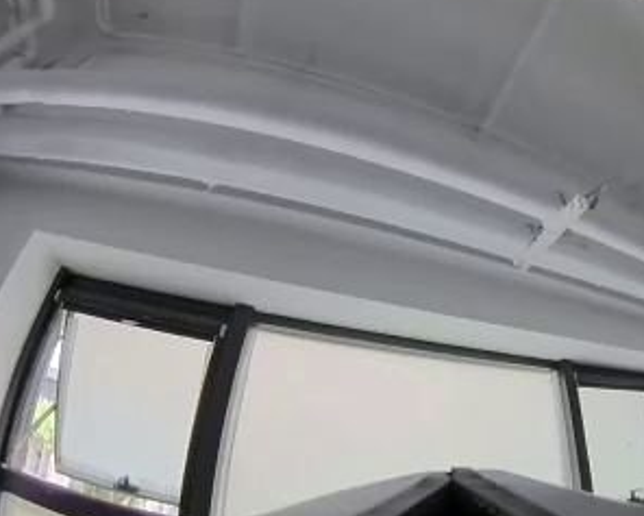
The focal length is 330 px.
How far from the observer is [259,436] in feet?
3.988

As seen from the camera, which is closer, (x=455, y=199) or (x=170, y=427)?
(x=455, y=199)

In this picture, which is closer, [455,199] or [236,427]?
[455,199]

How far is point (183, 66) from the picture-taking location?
1872mm

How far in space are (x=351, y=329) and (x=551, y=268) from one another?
93.7 centimetres

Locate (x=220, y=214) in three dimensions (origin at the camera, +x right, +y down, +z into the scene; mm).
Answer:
(-411, -177, 1411)

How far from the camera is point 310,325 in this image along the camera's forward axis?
1469mm

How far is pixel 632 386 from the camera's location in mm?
1306

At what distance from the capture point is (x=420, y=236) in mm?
1289

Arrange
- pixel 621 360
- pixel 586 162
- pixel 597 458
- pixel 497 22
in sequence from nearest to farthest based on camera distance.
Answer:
pixel 597 458 < pixel 621 360 < pixel 497 22 < pixel 586 162

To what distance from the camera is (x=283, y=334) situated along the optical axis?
147.9cm

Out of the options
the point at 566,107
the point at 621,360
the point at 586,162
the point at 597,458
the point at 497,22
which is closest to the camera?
the point at 597,458

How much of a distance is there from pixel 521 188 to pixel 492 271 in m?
0.503

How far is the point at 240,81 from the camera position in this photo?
181.8 cm

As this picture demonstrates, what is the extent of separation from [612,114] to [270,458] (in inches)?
110.28

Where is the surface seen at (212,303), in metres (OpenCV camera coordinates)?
(-0.483, 0.188, 1.491)

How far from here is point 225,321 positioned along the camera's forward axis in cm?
143.6

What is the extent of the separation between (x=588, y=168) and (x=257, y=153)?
231.5cm

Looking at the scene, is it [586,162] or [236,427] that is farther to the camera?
[586,162]

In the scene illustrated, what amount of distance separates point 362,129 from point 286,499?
1.297 m

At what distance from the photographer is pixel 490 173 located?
3.199 feet

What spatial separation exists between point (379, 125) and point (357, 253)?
0.807 m

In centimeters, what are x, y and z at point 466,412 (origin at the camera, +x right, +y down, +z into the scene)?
(63.4, 71.8, 129.9)
